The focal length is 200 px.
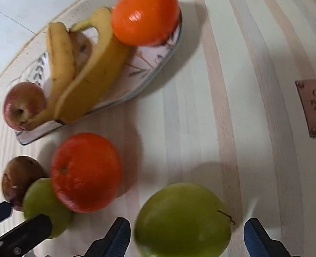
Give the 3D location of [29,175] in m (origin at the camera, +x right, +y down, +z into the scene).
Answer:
(-0.146, 0.043, 0.186)

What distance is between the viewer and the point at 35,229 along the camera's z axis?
99 mm

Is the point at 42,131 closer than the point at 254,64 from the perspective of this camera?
No

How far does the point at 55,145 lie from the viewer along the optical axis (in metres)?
0.23

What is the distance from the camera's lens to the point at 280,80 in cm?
13.6

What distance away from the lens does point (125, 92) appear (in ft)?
0.55

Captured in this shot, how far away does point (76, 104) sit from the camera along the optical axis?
6.40 inches

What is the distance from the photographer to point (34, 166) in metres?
0.20

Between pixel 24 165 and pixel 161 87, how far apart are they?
0.560 feet

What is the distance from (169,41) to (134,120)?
0.253 feet

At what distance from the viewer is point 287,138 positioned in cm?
12.1

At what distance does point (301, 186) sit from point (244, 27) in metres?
0.15

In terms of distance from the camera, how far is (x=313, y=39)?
5.20 inches

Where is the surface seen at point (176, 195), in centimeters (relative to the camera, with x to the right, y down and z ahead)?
(1.0, 3.6, 10.1)

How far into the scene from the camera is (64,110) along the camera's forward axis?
16.0 centimetres

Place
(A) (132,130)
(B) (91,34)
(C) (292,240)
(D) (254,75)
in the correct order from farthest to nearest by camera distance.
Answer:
(B) (91,34)
(A) (132,130)
(D) (254,75)
(C) (292,240)

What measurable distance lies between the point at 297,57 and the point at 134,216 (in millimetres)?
198

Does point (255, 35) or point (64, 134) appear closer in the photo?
point (255, 35)

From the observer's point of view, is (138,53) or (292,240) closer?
(292,240)

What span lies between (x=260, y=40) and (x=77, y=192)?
20.0cm

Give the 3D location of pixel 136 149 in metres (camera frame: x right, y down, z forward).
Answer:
(-0.018, 0.018, 0.171)

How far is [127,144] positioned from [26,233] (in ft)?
0.37

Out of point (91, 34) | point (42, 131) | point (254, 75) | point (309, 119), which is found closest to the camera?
point (309, 119)
